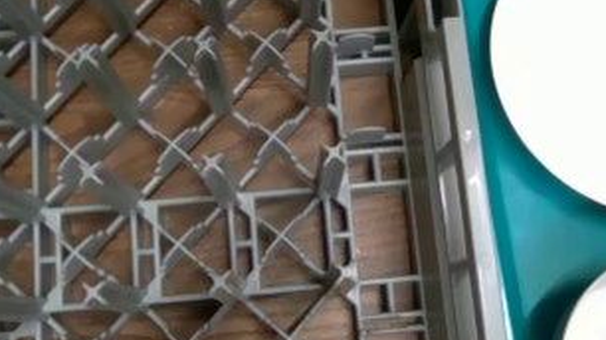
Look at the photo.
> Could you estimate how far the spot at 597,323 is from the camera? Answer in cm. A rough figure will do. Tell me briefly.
Estimated at 34 cm.
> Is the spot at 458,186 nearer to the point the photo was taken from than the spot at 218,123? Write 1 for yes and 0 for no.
1
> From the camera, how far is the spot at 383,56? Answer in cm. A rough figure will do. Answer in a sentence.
Its depth is about 37 cm.
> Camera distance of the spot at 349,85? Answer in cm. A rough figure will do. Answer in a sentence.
The depth is 37 cm.
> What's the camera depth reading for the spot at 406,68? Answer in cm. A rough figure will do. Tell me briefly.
Maybe 36 cm.
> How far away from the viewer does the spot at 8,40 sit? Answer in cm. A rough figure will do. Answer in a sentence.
It's roughly 37 cm from the lens.
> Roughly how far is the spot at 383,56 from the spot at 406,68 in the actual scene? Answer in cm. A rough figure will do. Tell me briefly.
Straight line: 2 cm.
